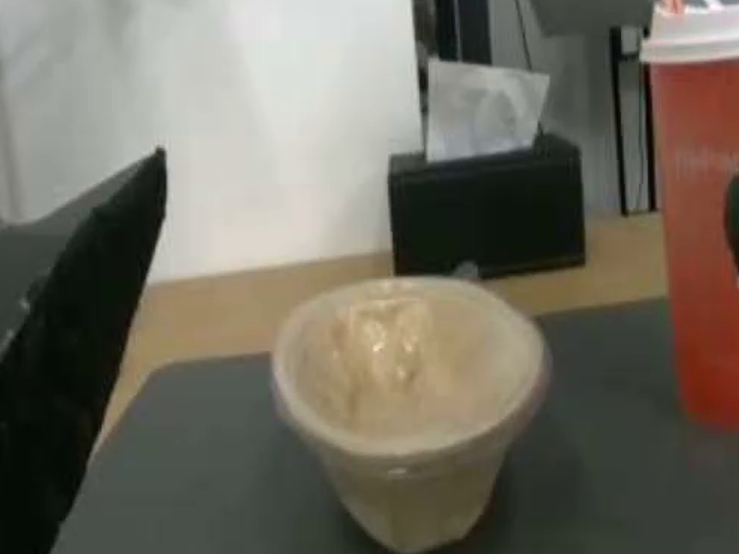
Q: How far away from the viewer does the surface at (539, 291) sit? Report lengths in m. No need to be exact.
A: approximately 0.71 m
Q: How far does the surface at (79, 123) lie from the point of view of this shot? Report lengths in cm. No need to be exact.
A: approximately 92 cm
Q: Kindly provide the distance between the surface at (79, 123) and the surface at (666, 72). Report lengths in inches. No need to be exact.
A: approximately 30 in
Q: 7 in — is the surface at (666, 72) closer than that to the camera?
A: no
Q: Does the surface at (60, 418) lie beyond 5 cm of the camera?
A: yes
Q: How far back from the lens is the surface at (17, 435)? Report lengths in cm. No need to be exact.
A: approximately 9 cm
